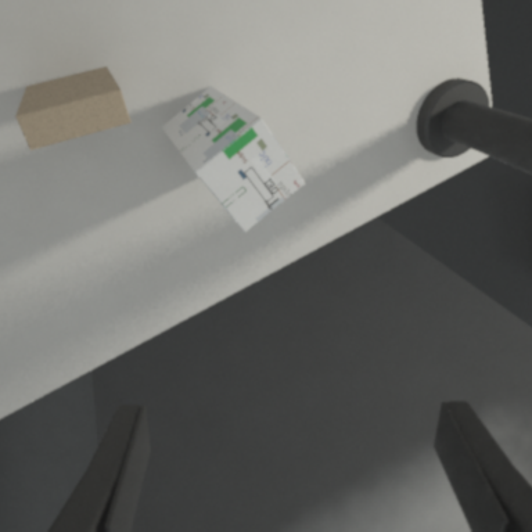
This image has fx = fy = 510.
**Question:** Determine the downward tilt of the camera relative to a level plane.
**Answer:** 56°

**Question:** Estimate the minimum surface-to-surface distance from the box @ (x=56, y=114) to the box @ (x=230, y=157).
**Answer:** 53 mm

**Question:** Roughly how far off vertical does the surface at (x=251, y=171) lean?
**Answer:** 90°

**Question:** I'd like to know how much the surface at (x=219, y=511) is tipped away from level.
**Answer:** 90°

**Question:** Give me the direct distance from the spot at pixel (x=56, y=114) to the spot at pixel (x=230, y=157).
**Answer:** 124 mm

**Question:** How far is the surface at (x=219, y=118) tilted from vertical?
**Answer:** 0°

